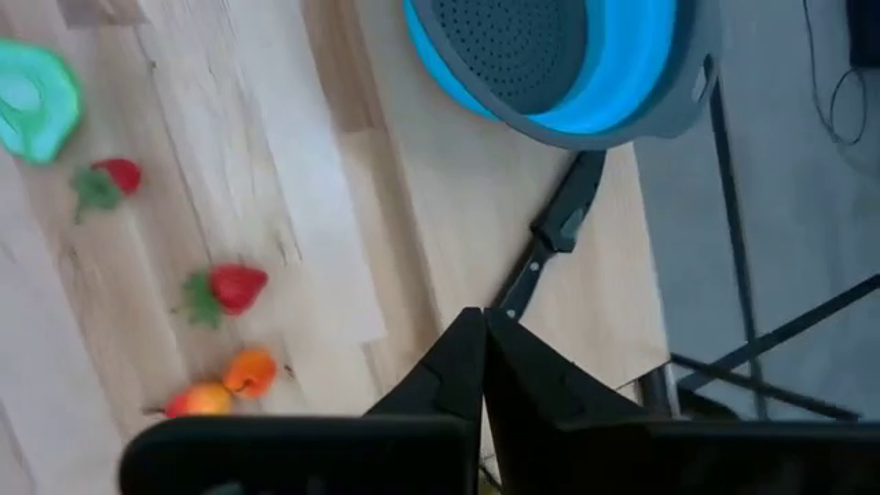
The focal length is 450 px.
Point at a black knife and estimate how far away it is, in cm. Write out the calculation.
Pixel: (560, 219)
Opposite edges: (532, 221), (576, 243)
Size in the image = sqrt((576 - 532)**2 + (243 - 221)**2) = 49 px
Actual size ~ 3.7 cm
Depth = focal length * actual size / size in the image = 450 * 3.7 / 49 = 34.0 cm
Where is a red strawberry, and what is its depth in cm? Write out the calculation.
Pixel: (105, 183)
Opposite edges: (96, 164), (113, 208)
Size in the image = sqrt((113 - 96)**2 + (208 - 164)**2) = 47 px
Actual size ~ 2.5 cm
Depth = focal length * actual size / size in the image = 450 * 2.5 / 47 = 23.9 cm
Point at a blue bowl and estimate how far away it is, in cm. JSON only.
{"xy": [630, 25], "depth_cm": 29.7}
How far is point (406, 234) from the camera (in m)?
0.34
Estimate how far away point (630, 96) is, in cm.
27.9
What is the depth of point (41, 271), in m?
0.25
